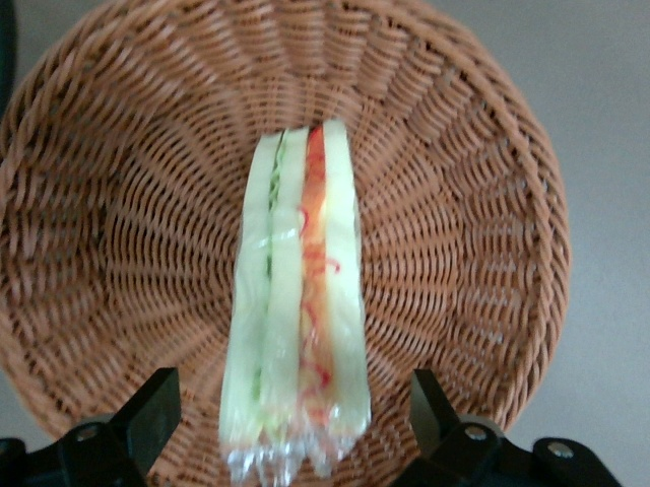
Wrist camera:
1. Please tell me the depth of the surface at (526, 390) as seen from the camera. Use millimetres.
204 millimetres
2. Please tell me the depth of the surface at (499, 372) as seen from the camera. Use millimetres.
212 millimetres
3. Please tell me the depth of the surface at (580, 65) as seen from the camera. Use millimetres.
229 millimetres
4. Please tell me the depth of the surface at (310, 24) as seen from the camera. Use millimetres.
185 millimetres
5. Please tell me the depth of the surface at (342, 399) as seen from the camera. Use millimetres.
134 millimetres
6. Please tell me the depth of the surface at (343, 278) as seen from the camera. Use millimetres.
153 millimetres
